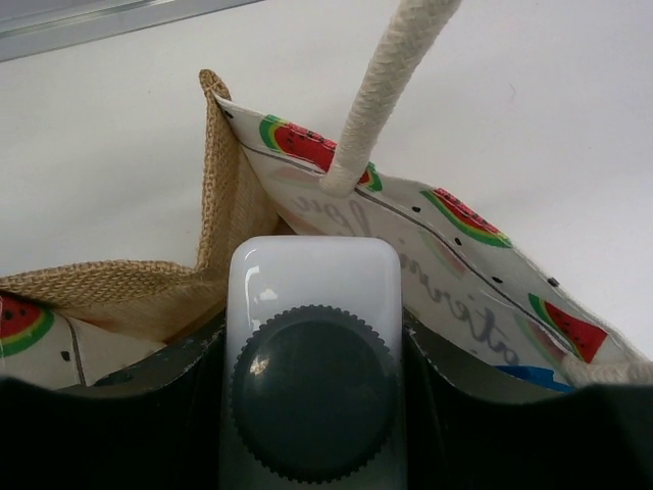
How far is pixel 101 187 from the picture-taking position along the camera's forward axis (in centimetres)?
28.9

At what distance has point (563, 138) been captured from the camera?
12.15 inches

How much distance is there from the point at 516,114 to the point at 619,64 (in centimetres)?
10.5

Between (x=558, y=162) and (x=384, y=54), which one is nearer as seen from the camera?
(x=384, y=54)

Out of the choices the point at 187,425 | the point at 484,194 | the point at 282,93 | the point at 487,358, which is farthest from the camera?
the point at 282,93

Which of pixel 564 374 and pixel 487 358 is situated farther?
pixel 487 358

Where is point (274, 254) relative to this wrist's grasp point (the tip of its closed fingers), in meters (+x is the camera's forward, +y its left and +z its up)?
(-0.044, 0.010, 0.019)

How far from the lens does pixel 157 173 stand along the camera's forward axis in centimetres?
29.3

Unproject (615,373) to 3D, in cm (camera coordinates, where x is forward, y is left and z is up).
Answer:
(11.7, -8.5, -3.7)

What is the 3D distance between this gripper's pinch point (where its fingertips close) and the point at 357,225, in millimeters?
48

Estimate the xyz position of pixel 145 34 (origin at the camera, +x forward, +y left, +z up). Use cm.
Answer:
(32.9, 15.0, 17.8)

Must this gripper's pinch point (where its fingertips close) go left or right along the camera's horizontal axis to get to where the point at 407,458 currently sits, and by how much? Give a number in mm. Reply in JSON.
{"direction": "right", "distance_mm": 23}

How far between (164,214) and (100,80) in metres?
0.131

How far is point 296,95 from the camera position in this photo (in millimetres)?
314

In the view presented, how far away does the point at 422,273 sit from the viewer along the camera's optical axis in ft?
0.604

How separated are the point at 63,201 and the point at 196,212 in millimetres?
97

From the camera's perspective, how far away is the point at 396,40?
0.269 ft

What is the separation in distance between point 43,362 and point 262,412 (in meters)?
0.086

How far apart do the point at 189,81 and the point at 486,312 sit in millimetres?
281

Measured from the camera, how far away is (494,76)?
323 mm

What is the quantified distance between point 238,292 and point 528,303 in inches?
3.87

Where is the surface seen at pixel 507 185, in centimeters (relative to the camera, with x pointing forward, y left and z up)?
(29.6, -13.5, 4.7)

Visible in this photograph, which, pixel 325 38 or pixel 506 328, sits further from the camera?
pixel 325 38

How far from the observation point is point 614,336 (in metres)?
0.117

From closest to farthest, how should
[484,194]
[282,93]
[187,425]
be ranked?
1. [187,425]
2. [484,194]
3. [282,93]

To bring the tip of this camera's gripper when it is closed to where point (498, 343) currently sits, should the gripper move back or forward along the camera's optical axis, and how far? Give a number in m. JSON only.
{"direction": "forward", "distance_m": 0.025}

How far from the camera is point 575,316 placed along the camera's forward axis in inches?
4.75
